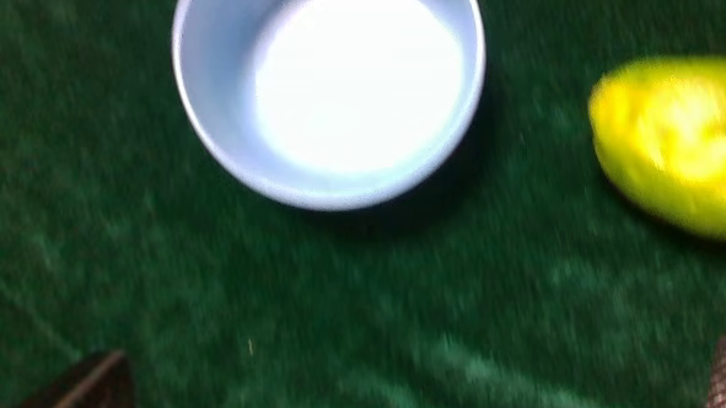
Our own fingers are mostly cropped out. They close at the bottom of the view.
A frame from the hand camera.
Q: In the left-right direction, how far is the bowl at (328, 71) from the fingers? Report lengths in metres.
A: left by 0.031 metres
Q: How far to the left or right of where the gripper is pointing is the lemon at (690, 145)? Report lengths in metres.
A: right by 0.102 metres
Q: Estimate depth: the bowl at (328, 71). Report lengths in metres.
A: around 0.319 metres
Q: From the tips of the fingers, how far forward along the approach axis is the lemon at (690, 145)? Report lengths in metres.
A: around 0.152 metres
